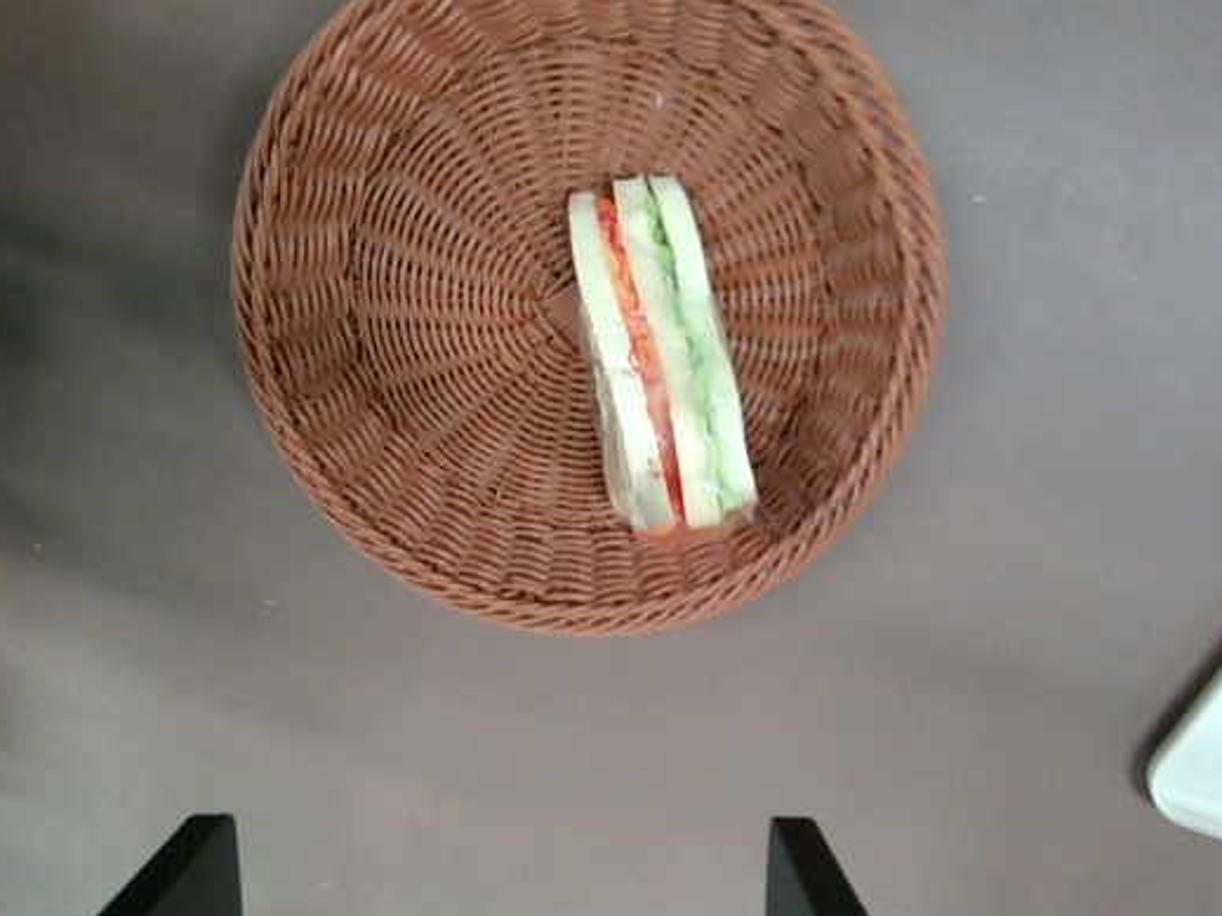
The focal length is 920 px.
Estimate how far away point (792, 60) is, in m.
0.342
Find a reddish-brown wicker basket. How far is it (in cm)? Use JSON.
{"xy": [361, 382], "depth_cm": 44.5}
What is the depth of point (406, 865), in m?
0.589
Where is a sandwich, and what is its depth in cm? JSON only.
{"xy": [662, 361], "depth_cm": 34.8}
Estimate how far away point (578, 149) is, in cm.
38.9
